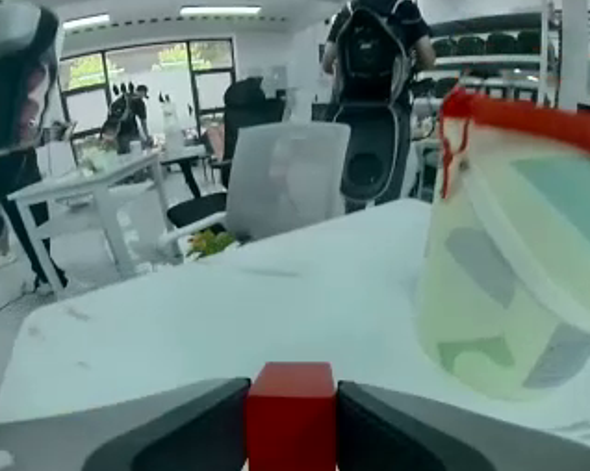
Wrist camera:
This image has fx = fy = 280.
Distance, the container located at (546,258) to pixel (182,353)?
about 28.8 centimetres

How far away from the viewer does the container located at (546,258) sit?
about 12.4 centimetres

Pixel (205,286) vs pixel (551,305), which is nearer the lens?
pixel (551,305)

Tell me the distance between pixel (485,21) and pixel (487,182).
about 322.4 centimetres

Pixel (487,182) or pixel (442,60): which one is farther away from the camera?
pixel (442,60)

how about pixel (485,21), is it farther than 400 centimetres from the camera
no

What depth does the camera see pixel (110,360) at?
about 22.8 centimetres

